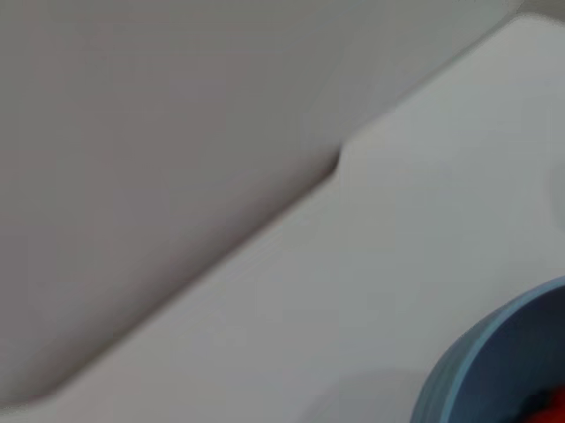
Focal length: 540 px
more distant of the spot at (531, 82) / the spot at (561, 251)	the spot at (531, 82)
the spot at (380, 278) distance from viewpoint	459 mm
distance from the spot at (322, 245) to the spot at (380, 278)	61 mm
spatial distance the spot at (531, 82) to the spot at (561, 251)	271 mm
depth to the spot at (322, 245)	489 mm
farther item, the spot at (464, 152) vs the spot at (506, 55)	the spot at (506, 55)
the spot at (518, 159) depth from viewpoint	556 mm
